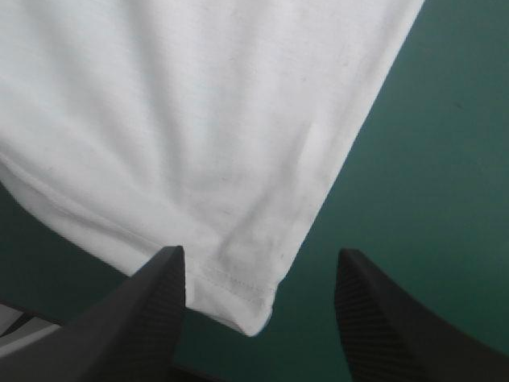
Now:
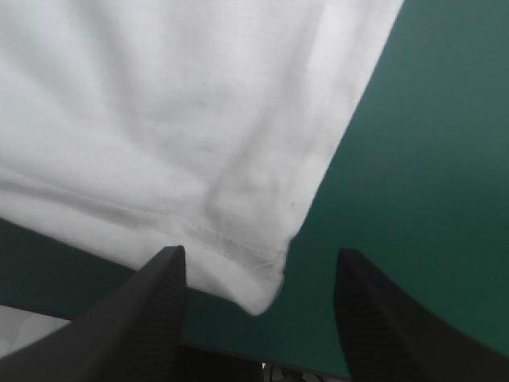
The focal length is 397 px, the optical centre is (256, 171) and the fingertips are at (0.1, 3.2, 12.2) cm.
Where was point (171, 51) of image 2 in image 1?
[209, 144]
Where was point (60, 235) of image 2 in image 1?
[118, 264]
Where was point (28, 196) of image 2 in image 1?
[101, 233]
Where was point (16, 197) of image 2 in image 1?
[93, 233]
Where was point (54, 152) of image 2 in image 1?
[123, 204]
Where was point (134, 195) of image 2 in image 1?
[171, 240]
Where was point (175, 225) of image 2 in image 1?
[195, 266]
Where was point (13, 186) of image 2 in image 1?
[92, 225]
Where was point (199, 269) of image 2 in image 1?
[211, 299]
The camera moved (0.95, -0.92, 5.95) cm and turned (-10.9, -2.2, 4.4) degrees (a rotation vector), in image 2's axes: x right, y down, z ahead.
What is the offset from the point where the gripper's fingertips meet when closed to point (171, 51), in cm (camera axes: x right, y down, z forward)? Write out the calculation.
Match in image 1: (209, 144)
Lens distortion: small
Corrected for the turn = (209, 144) rotated by (10.9, 2.2, -4.4) degrees = (218, 70)
Shift in x = 218 - 171 = 47 px
Pixels from centre = 218 - 256 = -38 px
Depth = (focal length * move right - pixels from centre * move ahead) / shift = (397 * 0.95 - (-38) * 5.95) / 47 = (377.15 - (-226.1)) / 47 = 603.25 / 47 = 12.8 cm
Right of the camera = (x - centre x) * depth / focal length = (171 - 256) * 12.8 / 397 = -2.7 cm
Down from the camera = (y - centre y) * depth / focal length = (51 - 171) * 12.8 / 397 = -3.9 cm
From the fingertips = (right, down, depth) - fingertips = (-2.7, -3.9, 12.8) - (0.1, 3.2, 12.2) = (-2.8, -7.1, 0.6) cm
Would the fingertips close on that exact spot? no
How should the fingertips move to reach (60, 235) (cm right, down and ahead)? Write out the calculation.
Match in image 1: (118, 264)
Lens distortion: small
Corrected for the turn = (118, 264) rotated by (10.9, 2.2, -4.4) degrees = (143, 196)
Shift in x = 143 - 60 = 83 px
Pixels from centre = 143 - 256 = -113 px
Depth = (focal length * move right - pixels from centre * move ahead) / shift = (397 * 0.95 - (-113) * 5.95) / 83 = (377.15 - (-672.35)) / 83 = 1049.5 / 83 = 12.6 cm
Right of the camera = (x - centre x) * depth / focal length = (60 - 256) * 12.6 / 397 = -6.2 cm
Down from the camera = (y - centre y) * depth / focal length = (235 - 171) * 12.6 / 397 = 2.0 cm
From the fingertips = (right, down, depth) - fingertips = (-6.2, 2.0, 12.6) - (0.1, 3.2, 12.2) = (-6.3, -1.2, 0.4) cm
Would the fingertips close on that exact spot? no
